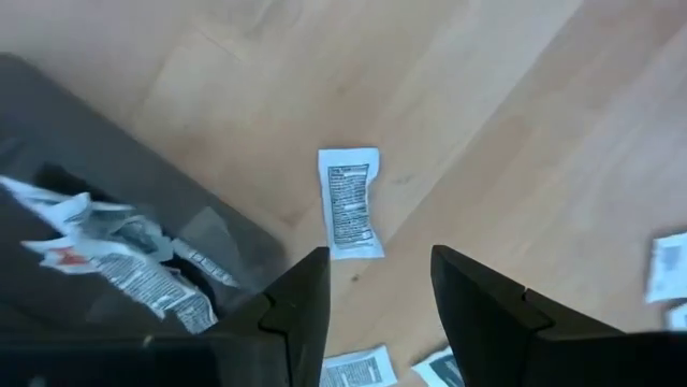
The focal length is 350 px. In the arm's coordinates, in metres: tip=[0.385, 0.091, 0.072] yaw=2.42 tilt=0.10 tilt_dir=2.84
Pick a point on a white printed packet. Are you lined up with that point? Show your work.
White printed packet: pixel (667, 288)
Where the gripper would land: (354, 191)
Error right in the picture ≈ 0.193 m
Error up in the picture ≈ -0.066 m
Picture right, in the arm's axes = (cos(yaw), sin(yaw)) = (cos(2.42), sin(2.42)) = (-0.751, 0.661)
Picture up, in the arm's axes = (-sin(yaw), cos(yaw)) = (-0.661, -0.751)
Move = error right * picture right + error up * picture up = 0.193 * (-0.751, 0.661) + (-0.066) * (-0.661, -0.751) = (-0.101, 0.177) m
Goal = tip + move = (0.385, 0.091) + (-0.101, 0.177) = (0.284, 0.268) m
Distance to move = sqrt((-0.101)^2 + 0.177^2) = 0.204 m
Lined up (within 0.02 m)? 0.204 >= 0.02, so no
